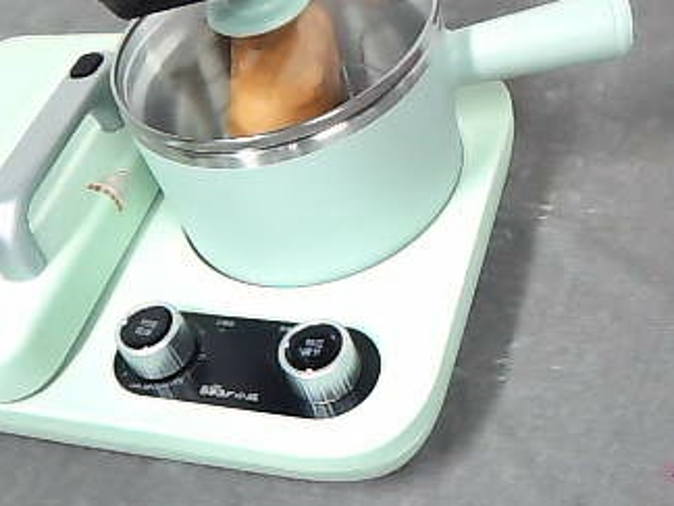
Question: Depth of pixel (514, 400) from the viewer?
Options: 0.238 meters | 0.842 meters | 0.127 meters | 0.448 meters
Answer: 0.448 meters

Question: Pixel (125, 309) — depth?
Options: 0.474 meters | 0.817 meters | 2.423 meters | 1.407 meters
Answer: 0.474 meters

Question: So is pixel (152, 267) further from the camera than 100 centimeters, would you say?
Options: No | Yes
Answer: No

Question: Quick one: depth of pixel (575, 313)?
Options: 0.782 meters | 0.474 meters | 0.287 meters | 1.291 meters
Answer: 0.474 meters

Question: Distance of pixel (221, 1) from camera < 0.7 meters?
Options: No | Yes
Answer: Yes

